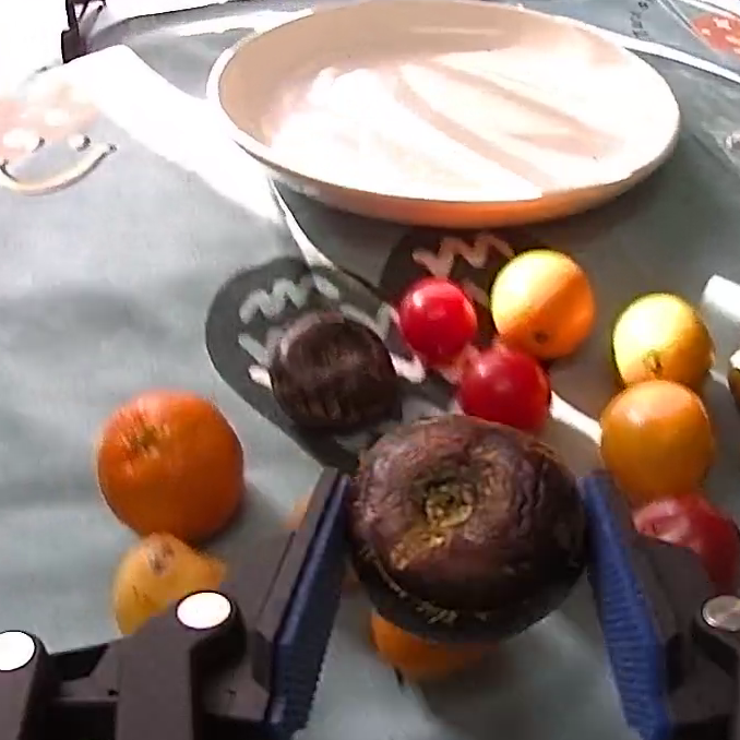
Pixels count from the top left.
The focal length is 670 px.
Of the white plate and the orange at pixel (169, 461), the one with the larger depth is the white plate.
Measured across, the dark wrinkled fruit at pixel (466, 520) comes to 3.9 centimetres.
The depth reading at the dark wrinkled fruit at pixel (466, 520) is 10.4 centimetres.
